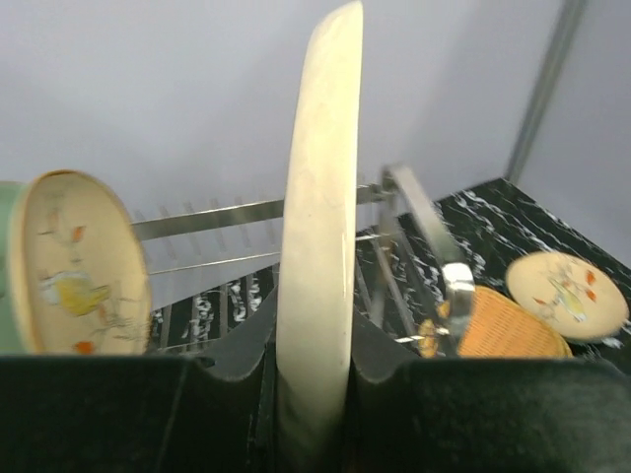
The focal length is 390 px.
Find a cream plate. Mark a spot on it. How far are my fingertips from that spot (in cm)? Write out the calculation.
Where the fingertips would meet: at (311, 290), depth ≈ 14.9 cm
Cream plate: at (317, 247), depth ≈ 7.7 cm
Forward = object depth - fingertip depth = 7.7 - 14.9 = -7.2 cm
Right of the fingertips ≈ 0.2 cm
Down from the fingertips ≈ -1.8 cm
Total distance = sqrt(forward^2 + right^2 + down^2) = sqrt((-7.2)^2 + 0.2^2 + (-1.8)^2) = 7.4 cm
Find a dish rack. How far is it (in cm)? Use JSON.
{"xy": [247, 209], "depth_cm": 45.6}
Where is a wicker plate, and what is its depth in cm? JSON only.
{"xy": [508, 330], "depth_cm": 66.1}
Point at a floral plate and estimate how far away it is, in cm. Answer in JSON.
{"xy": [84, 266], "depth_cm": 32.9}
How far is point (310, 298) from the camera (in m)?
0.077
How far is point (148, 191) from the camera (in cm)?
61.6
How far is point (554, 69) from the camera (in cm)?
81.2
